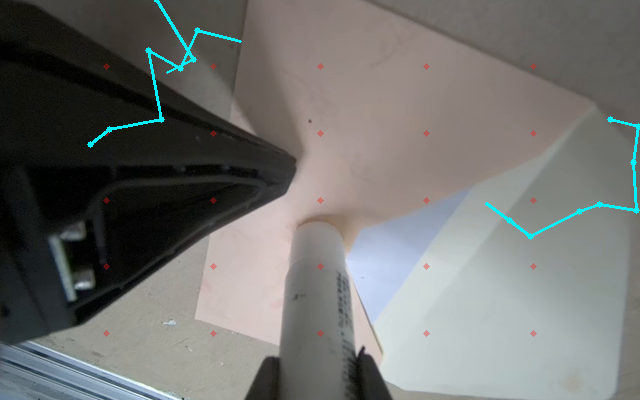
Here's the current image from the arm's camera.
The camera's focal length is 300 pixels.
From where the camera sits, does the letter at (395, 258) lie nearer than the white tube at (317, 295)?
nope
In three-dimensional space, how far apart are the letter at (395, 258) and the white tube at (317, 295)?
It's about 5.1 centimeters.
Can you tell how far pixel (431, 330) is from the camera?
Estimated at 15.2 centimeters.
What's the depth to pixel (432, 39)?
9.2 centimeters from the camera.
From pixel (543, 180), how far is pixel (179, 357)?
That's roughly 22.0 centimeters.
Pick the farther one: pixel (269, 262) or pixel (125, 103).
Pixel (269, 262), I'd say.
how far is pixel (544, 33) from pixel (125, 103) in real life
About 11.4 centimeters.
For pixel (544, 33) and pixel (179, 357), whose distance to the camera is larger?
Pixel (179, 357), it's more distant.
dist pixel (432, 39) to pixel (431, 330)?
approx 12.6 centimeters
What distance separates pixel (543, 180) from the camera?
Close to 10.9 centimeters.
